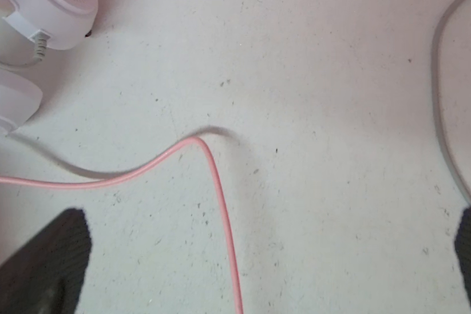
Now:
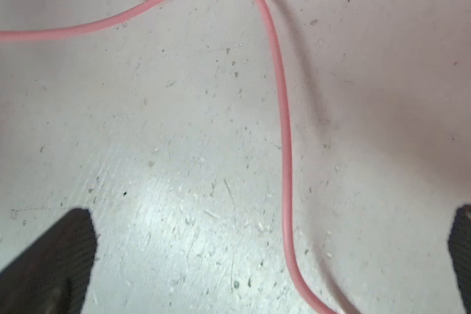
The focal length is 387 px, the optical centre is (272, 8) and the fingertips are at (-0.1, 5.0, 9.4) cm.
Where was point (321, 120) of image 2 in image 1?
[270, 245]
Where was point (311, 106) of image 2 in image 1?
[262, 235]
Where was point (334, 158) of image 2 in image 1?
[282, 272]
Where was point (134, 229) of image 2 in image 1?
out of view
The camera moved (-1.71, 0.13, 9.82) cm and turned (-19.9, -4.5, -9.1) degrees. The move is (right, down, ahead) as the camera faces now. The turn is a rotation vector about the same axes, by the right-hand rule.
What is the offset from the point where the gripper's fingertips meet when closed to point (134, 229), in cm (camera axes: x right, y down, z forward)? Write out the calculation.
In image 1: out of view, so can't triangulate
Estimated depth ≈ 18.6 cm
Right of the camera ≈ -6.6 cm
Down from the camera ≈ 10.0 cm
From the fingertips = (right, down, depth) − fingertips = (-6.6, 10.0, 18.6) − (-0.1, 5.0, 9.4) = (-6.5, 5.0, 9.2) cm
Between the fingers? no
